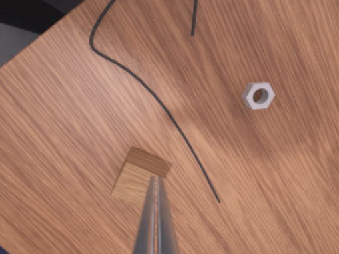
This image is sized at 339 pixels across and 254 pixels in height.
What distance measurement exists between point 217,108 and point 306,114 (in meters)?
0.126

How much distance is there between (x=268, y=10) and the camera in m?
0.272

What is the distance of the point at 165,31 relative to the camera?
0.881ft

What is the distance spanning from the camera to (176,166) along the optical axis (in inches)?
12.50

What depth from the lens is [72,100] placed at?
0.281 metres

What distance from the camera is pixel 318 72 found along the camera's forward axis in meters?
0.296

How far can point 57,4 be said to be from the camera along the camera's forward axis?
0.777 meters

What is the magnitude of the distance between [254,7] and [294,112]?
0.487 feet

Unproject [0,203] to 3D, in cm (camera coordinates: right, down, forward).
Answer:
(-26.7, 12.2, 31.4)

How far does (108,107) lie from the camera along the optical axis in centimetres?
28.7

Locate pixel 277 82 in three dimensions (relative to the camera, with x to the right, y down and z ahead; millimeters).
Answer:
(143, -58, 295)

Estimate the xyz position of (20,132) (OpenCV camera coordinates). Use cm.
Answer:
(-21.1, 0.7, 28.7)

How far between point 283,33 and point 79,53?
0.256m

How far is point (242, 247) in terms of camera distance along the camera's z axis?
36.7 cm

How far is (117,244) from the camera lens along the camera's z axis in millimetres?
348

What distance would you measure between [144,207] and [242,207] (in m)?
0.317
